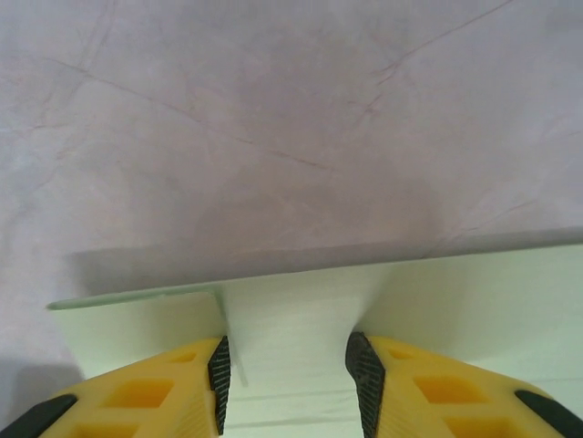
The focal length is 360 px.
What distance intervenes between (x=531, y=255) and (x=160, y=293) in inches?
3.68

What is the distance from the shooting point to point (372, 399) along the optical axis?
0.08 m

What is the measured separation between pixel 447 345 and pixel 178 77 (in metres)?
0.09

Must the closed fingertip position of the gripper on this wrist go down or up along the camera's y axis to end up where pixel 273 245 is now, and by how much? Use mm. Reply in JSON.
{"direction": "up", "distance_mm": 29}

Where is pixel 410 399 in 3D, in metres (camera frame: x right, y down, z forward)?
(0.021, 0.031, 0.061)

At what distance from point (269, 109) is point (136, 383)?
0.06 m

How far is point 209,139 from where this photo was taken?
3.20 inches

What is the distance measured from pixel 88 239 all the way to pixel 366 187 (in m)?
0.07

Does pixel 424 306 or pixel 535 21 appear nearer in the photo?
pixel 535 21

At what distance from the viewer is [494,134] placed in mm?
74

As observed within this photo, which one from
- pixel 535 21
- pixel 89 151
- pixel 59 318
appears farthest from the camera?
pixel 59 318

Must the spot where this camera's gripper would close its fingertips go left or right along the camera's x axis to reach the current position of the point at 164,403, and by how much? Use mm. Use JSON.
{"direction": "left", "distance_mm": 23}

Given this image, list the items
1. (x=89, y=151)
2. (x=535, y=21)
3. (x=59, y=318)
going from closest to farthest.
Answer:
(x=535, y=21) → (x=89, y=151) → (x=59, y=318)

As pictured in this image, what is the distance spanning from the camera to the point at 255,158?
0.08 m

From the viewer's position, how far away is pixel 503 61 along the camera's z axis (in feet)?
0.23

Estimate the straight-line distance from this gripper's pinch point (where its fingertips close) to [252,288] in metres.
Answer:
0.02

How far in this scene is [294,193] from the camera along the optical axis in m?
0.08

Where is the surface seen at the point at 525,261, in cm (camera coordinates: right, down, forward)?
(5.5, 1.0, 8.3)

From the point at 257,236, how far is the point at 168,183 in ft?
0.08

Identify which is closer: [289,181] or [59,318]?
[289,181]

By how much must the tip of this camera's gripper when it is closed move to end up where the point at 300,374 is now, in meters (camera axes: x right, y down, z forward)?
(0.002, 0.010, 0.012)

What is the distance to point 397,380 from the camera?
0.217ft

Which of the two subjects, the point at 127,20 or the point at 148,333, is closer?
the point at 127,20

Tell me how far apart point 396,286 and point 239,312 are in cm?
4.2

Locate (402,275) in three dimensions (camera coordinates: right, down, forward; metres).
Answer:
(0.028, 0.013, 0.088)

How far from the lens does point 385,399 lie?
6.6cm

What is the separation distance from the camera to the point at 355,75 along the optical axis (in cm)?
7.3
